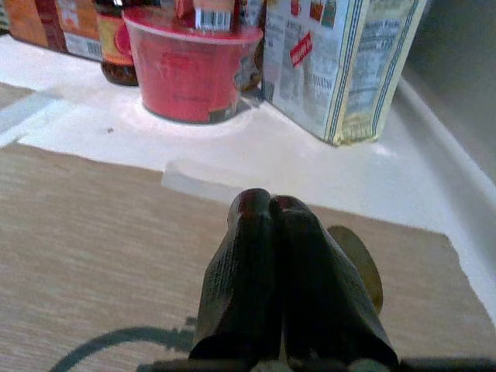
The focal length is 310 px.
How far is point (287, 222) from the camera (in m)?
0.08
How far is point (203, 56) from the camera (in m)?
0.26
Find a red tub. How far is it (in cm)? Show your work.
Location: (191, 69)
Endpoints: (172, 119), (191, 28)
Size in the image = √((191 - 172)² + (119 - 28)²) = 93 px
True size ≈ 8.3 cm
Depth = focal length × true size / size in the image = 310 × 8.3 / 93 = 27.7 cm
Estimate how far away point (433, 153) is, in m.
0.29
